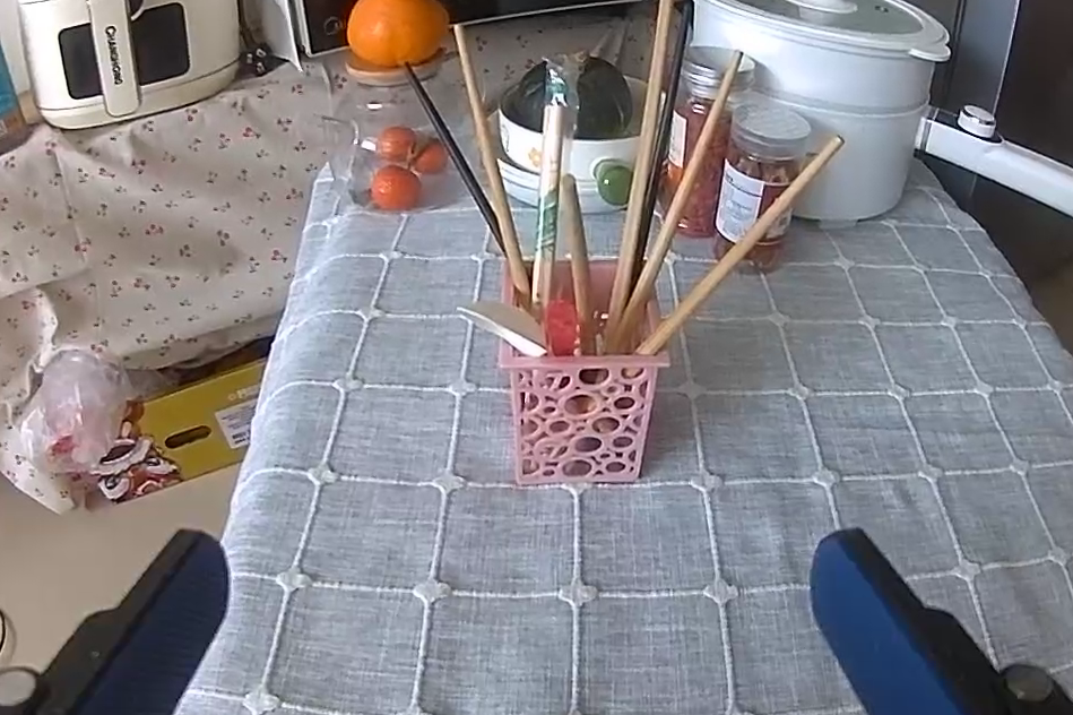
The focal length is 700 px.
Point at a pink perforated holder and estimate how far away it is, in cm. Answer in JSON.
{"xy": [581, 412], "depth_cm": 33.3}
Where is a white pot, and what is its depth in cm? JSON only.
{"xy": [851, 54], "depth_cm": 43.3}
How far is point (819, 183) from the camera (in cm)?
51.0
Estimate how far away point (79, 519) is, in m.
0.70
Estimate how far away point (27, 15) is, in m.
0.48
